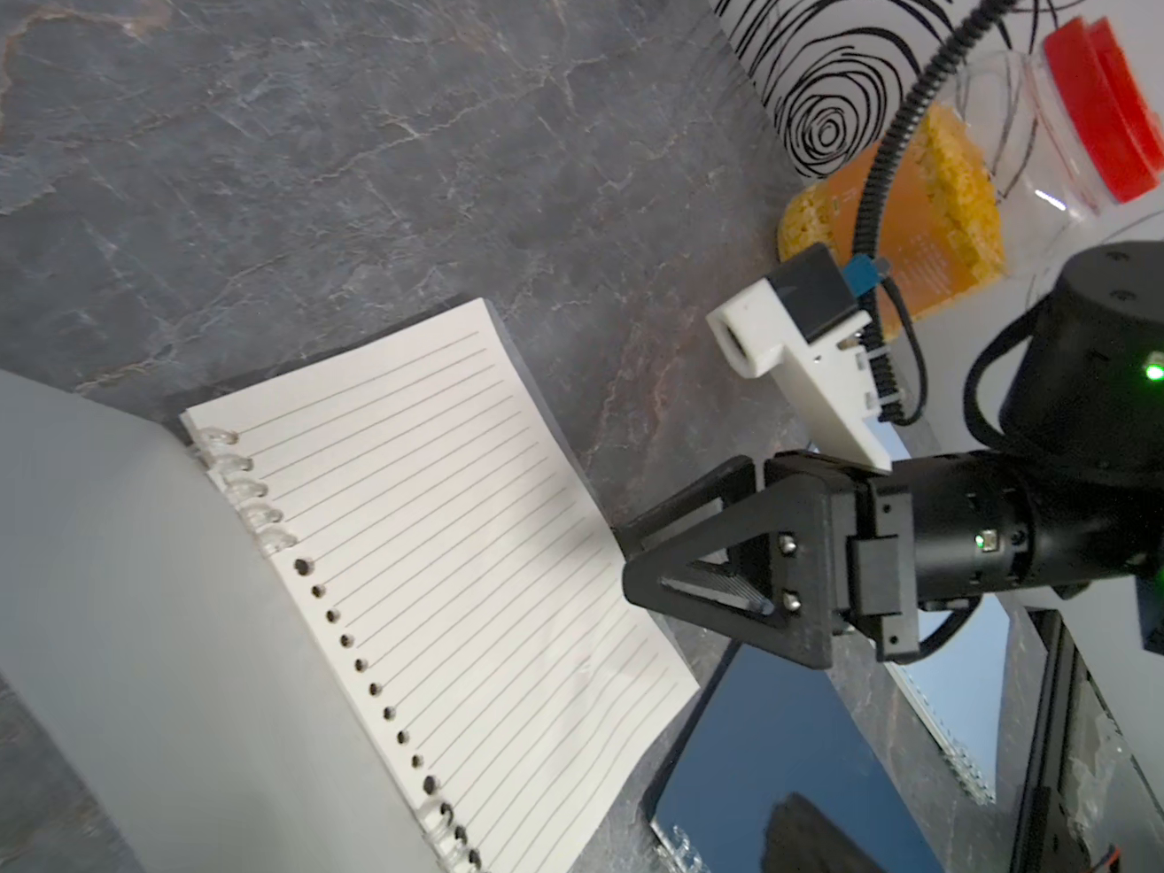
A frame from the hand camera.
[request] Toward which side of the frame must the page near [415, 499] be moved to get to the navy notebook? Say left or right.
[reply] right
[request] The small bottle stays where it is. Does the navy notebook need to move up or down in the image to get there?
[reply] up
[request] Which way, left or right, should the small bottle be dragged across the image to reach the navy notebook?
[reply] left
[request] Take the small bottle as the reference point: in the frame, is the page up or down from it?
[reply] down
